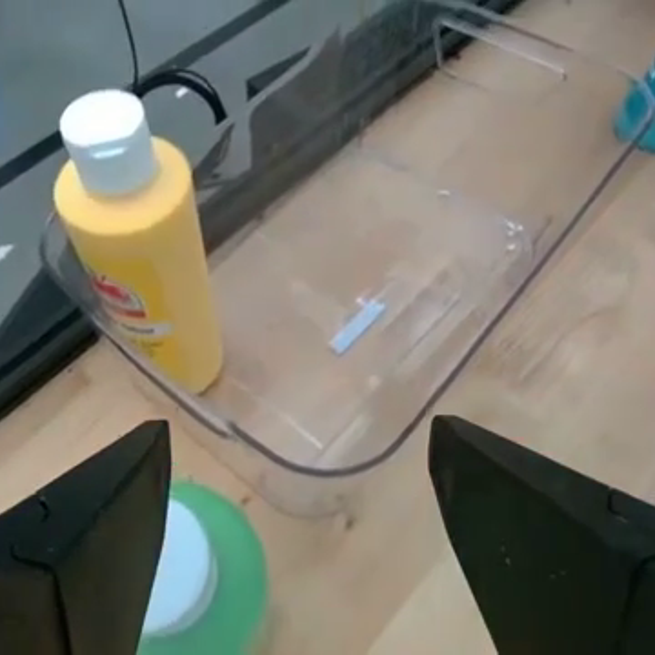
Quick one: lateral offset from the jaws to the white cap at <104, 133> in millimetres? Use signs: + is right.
-54
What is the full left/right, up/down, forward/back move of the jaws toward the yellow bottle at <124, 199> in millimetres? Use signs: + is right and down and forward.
[-51, -29, +111]
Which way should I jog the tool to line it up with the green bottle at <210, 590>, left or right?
left
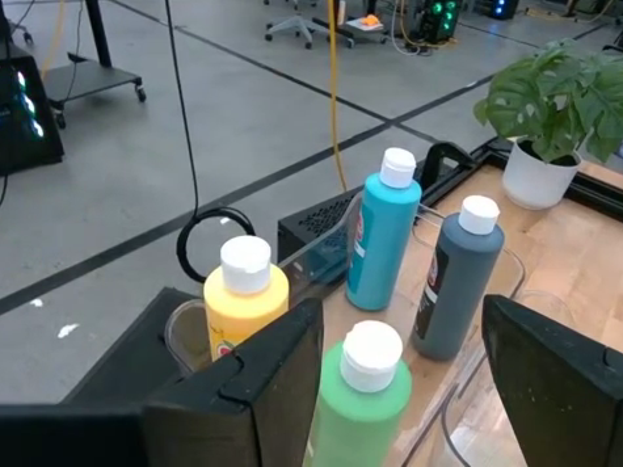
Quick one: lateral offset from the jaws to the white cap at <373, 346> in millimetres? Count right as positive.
-4
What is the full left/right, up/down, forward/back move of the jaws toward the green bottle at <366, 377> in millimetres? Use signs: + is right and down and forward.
[-7, +72, +63]
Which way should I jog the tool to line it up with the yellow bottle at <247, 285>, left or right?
left
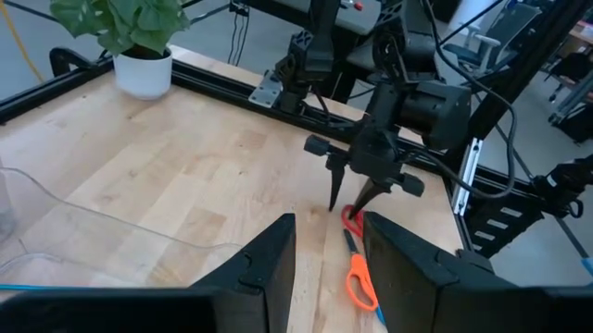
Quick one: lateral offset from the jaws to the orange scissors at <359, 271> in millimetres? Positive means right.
+67
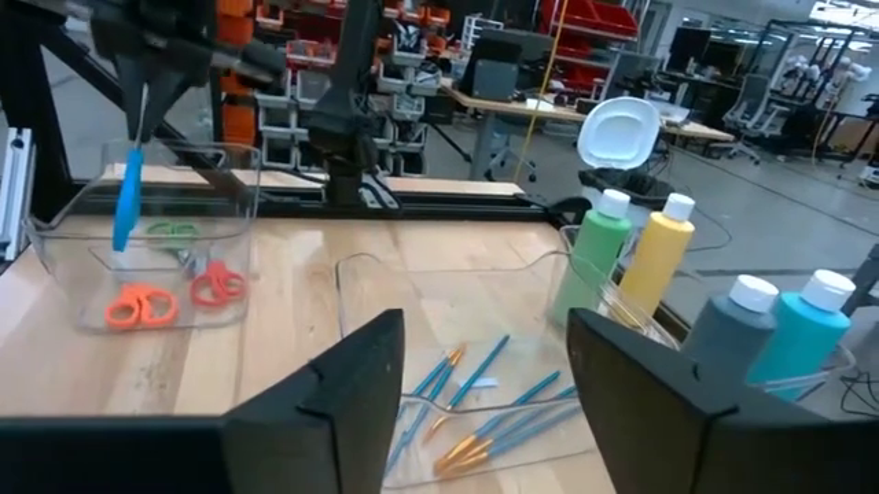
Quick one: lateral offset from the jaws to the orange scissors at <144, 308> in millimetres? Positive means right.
-280
